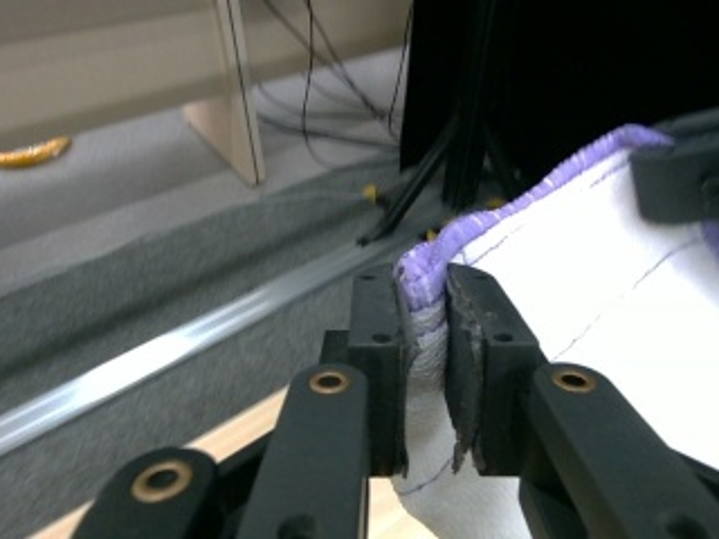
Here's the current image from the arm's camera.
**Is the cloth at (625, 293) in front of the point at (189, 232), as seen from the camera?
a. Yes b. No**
a

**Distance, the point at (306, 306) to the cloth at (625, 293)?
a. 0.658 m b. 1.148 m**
b

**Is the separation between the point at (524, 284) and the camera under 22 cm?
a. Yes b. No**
a

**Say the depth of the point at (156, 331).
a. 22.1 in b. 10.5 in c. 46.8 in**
c

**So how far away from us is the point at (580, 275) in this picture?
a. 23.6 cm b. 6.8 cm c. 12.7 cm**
c

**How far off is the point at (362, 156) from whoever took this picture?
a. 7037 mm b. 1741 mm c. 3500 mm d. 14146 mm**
b

